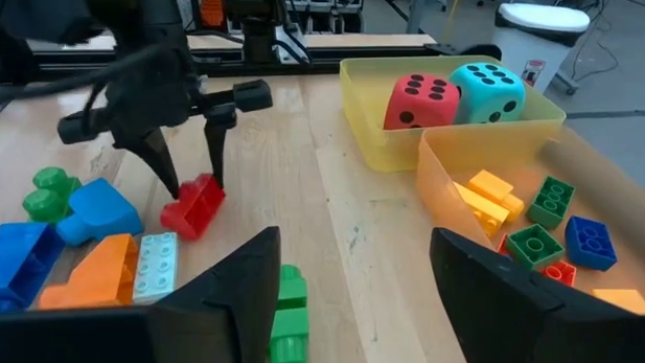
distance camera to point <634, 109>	224.1cm
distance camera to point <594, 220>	33.7cm
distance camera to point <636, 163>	181.2cm
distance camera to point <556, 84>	245.9cm
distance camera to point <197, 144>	43.6cm
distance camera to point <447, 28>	294.8cm
